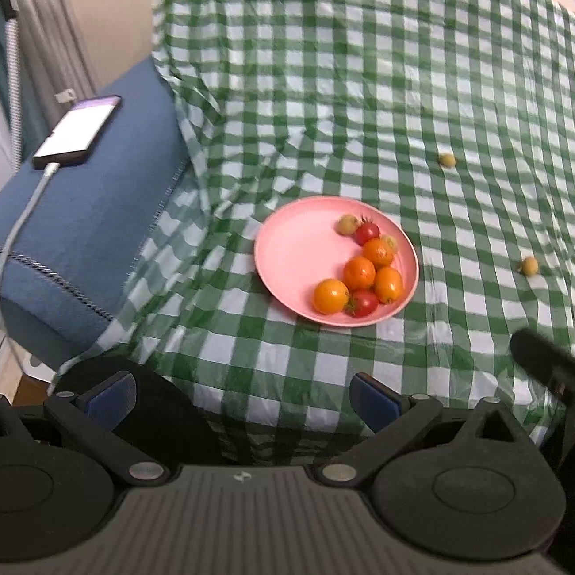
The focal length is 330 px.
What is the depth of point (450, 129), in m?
0.505
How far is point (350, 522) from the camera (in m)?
0.044
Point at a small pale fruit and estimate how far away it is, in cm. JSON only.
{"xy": [446, 158], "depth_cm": 47.4}
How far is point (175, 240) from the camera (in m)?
0.406
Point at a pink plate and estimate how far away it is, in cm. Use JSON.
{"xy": [298, 248], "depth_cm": 40.5}
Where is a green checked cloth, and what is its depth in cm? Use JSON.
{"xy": [298, 98], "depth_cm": 56.4}
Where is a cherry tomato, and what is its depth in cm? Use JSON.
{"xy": [362, 304], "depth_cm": 33.3}
